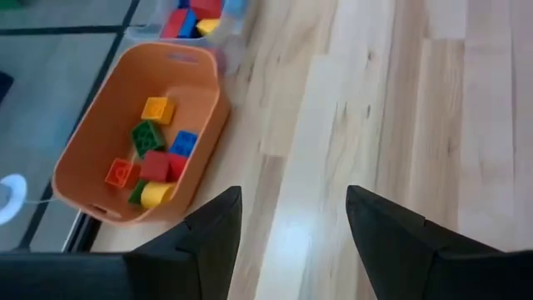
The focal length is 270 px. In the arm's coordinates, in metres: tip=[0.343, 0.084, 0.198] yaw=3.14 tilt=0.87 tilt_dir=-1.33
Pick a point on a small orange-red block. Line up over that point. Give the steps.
Small orange-red block: at (122, 174)
Going straight down, the gripper lands at: (332, 255)
Error right in the image ≈ -0.244 m
Error up in the image ≈ 0.100 m
Image right, in the arm's axes = (cos(yaw), sin(yaw)) = (cos(3.14), sin(3.14)) = (-1.000, 0.002)
Image up, in the arm's axes = (-sin(yaw), cos(yaw)) = (-0.002, -1.000)
Move = error right × image right + error up × image up = -0.244 × (-1.000, 0.002) + 0.100 × (-0.002, -1.000) = (0.244, -0.100) m
New position = tip + move = (0.343, 0.084) + (0.244, -0.100) = (0.587, -0.016) m
Length of the move = √(0.244² + (-0.100)²) = 0.264 m
Lined up before the move (within 0.02 m)? 0.264 ≥ 0.02, so no
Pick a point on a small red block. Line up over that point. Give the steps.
Small red block: at (156, 165)
Going straight down, the gripper lands at: (332, 255)
Error right in the image ≈ -0.194 m
Error up in the image ≈ 0.104 m
Image right, in the arm's axes = (cos(yaw), sin(yaw)) = (cos(3.14), sin(3.14)) = (-1.000, 0.002)
Image up, in the arm's axes = (-sin(yaw), cos(yaw)) = (-0.002, -1.000)
Move = error right × image right + error up × image up = -0.194 × (-1.000, 0.002) + 0.104 × (-0.002, -1.000) = (0.194, -0.104) m
New position = tip + move = (0.343, 0.084) + (0.194, -0.104) = (0.537, -0.020) m
Length of the move = √(0.194² + (-0.104)²) = 0.220 m
Lined up before the move (within 0.02 m)? 0.220 ≥ 0.02, so no
